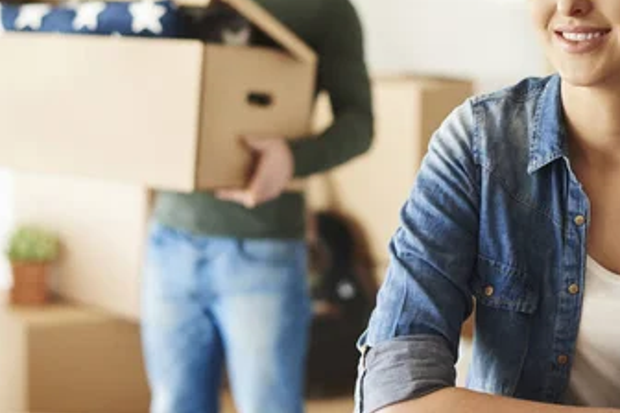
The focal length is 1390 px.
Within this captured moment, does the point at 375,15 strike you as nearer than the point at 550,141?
No

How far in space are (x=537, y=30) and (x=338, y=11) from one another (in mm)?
1142

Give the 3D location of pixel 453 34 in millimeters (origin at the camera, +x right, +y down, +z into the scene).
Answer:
(394, -475, 3806)

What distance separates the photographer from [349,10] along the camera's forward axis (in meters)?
2.38

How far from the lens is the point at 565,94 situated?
4.29 feet

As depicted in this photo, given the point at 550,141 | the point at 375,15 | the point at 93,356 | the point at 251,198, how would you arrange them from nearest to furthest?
the point at 550,141 < the point at 251,198 < the point at 93,356 < the point at 375,15

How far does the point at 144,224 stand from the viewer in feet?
10.4

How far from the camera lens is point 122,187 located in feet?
10.5

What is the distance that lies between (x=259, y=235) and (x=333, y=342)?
0.99 metres

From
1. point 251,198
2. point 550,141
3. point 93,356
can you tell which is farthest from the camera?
point 93,356

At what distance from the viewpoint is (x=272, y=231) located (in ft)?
7.58

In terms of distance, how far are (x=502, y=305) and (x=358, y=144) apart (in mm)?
1114

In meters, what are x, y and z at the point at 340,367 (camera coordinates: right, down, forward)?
(0.07, 0.37, 3.23)

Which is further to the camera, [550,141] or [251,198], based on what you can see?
[251,198]

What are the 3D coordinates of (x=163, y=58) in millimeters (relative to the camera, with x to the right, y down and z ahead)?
(-225, -228, 2135)

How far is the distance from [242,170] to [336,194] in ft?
4.17

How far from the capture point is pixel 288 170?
7.39ft

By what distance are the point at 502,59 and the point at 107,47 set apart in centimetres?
183

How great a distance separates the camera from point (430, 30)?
3813 millimetres

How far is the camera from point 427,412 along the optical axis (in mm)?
1168

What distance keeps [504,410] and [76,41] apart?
125cm

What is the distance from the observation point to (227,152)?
220 centimetres

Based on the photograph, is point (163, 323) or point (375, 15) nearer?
point (163, 323)
